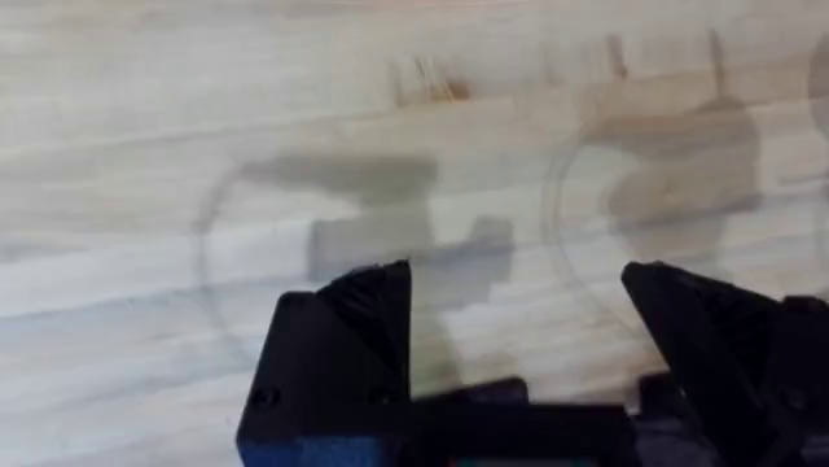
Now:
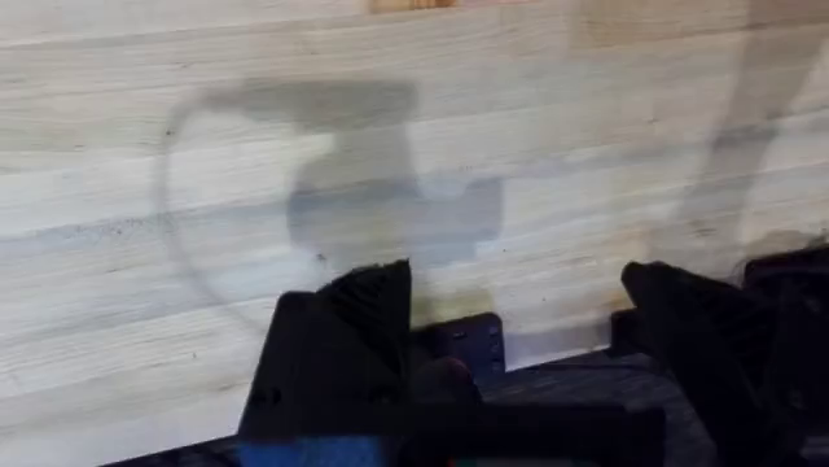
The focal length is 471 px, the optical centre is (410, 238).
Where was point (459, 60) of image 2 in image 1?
[476, 141]
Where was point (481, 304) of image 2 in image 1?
[505, 367]
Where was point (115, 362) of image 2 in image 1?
[156, 426]
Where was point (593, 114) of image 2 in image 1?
[606, 186]
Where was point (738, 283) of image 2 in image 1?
hidden
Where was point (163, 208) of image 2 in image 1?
[205, 279]
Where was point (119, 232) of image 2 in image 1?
[167, 303]
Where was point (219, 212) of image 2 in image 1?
[257, 283]
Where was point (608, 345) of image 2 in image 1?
[637, 410]
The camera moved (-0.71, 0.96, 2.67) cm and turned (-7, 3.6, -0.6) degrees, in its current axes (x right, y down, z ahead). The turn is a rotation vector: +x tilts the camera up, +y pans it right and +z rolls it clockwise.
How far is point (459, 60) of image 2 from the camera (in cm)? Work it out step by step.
Match in image 1: (476, 141)
Lens distortion: small
Corrected for the turn = (476, 141) rotated by (7, -3.6, 0.6) degrees = (449, 81)
Parallax in y = 81 - 60 = 21 px
Pixels from centre = 81 - 238 = -157 px
Depth = (focal length * move down - pixels from centre * move ahead) / parallax = (471 * 0.96 - (-157) * 2.67) / 21 = (452.16 - (-419.19)) / 21 = 871.35 / 21 = 41.5 cm
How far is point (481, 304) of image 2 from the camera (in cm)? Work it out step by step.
Match in image 1: (505, 367)
Lens distortion: small
Corrected for the turn = (505, 367) rotated by (7, -3.6, 0.6) degrees = (472, 307)
Parallax in x = 472 - 481 = -9 px, too small to triangulate
Estimated depth ~ 47.8 cm
